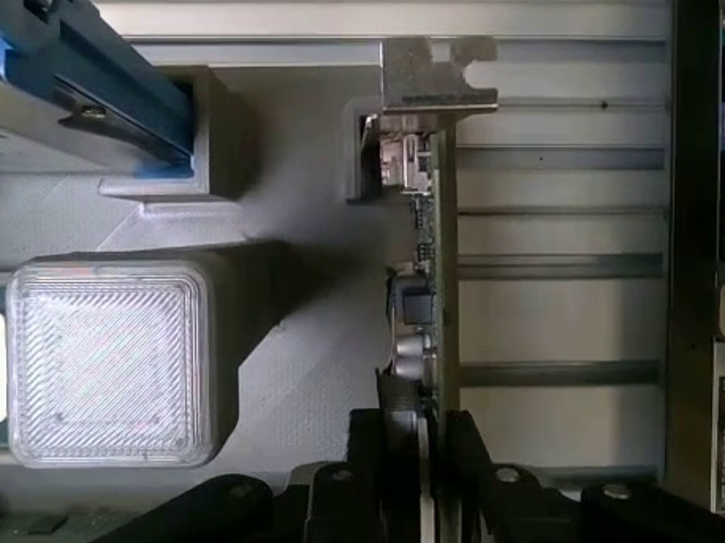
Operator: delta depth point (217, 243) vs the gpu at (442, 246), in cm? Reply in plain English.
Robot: Taking the gpu at (442, 246) as the reference, point (217, 243) is farther away by 6.2 centimeters.
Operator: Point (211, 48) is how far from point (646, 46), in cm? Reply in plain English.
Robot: A straight line from point (646, 46) to point (211, 48) would be 15.9 centimeters long.
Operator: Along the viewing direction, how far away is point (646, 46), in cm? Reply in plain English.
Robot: Seen from the camera, point (646, 46) lies at a depth of 22.2 centimeters.
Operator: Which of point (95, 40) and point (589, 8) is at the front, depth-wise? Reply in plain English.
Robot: Looking at point (95, 40) and point (589, 8), what sits nearer the lens is point (95, 40).
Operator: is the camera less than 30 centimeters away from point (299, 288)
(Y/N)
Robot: Y
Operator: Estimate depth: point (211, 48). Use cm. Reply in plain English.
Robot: The z-distance from the camera to point (211, 48) is 22.2 centimeters.
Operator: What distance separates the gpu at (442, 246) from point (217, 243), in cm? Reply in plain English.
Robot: Measured in 3D, the distance from the gpu at (442, 246) to point (217, 243) is 9.4 centimeters.
